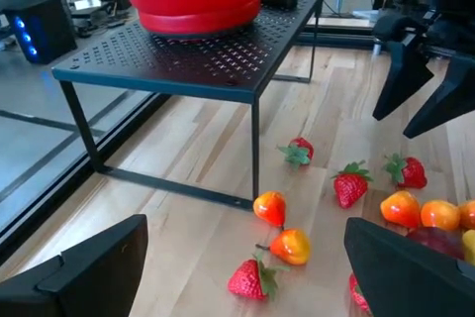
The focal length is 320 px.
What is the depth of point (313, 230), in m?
0.315
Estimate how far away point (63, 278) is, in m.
0.064
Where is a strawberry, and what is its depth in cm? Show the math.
Position in the image: (351, 177)
Endpoints: (335, 191), (369, 176)
Apparent size = sqrt((369 - 335)^2 + (191 - 176)^2) = 37 px
Physical size ≈ 3.7 cm
Distance = focal length * physical size / apparent size = 320 * 3.7 / 37 = 32.0 cm
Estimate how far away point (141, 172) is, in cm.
40.2
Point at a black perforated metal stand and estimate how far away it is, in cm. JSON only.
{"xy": [220, 68], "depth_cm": 28.8}
